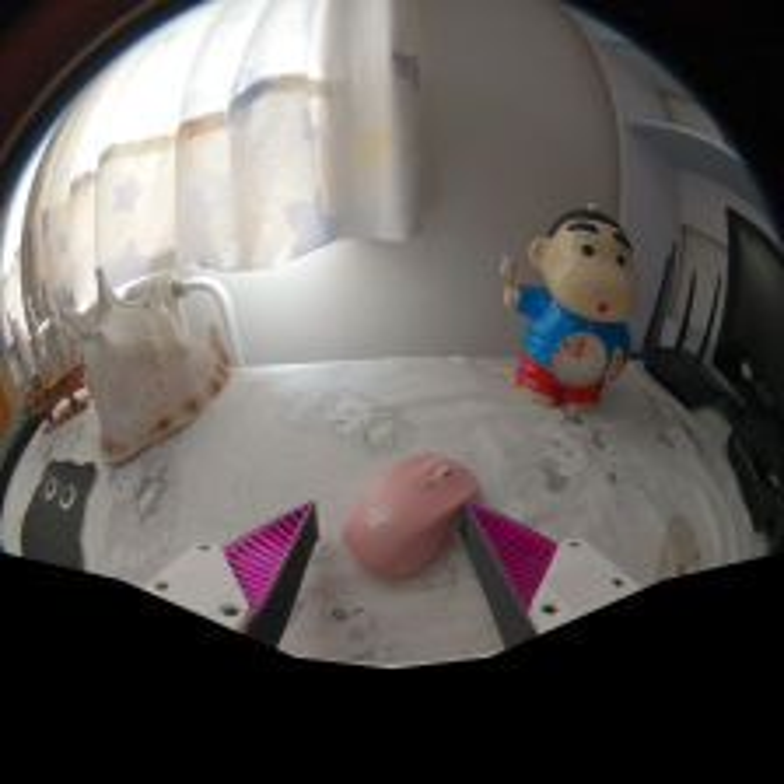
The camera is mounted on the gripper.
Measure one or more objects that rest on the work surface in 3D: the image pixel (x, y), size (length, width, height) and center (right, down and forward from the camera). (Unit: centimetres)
- pink computer mouse: [411, 509]; [9.4, 6.0, 3.0]; [1.3, 8.4, 19.8] cm

